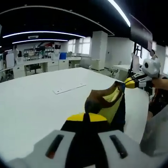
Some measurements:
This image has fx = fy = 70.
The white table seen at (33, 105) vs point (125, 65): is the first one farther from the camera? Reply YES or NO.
NO
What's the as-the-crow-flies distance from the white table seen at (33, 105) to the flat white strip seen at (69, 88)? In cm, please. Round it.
32 centimetres
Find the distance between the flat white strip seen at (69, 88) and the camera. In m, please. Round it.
0.60 metres
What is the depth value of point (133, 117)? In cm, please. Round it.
33 centimetres
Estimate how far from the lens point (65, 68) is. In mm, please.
2554 millimetres
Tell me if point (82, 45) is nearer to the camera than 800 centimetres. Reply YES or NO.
YES
